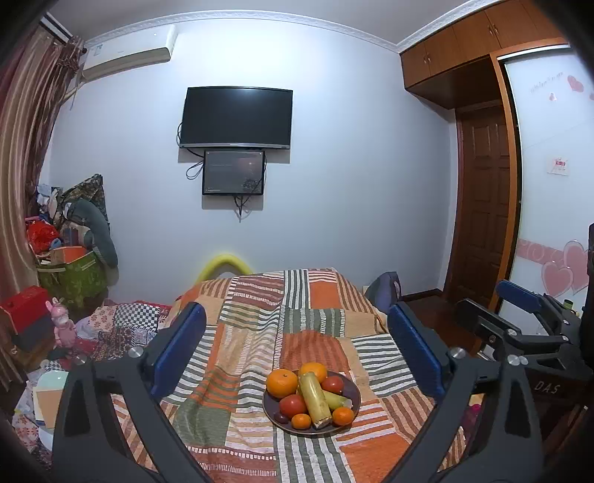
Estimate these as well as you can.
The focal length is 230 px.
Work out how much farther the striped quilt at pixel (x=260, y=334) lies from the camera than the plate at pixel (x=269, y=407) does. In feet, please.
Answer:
0.8
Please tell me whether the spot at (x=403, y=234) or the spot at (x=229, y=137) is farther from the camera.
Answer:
spot at (x=403, y=234)
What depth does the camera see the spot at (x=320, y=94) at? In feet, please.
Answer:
4.7
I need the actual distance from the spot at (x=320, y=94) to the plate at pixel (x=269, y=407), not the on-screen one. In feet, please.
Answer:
5.8
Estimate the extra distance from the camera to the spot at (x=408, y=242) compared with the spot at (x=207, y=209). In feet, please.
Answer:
1.6
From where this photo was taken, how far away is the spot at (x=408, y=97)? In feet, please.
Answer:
5.3
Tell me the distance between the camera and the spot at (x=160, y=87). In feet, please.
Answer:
3.7
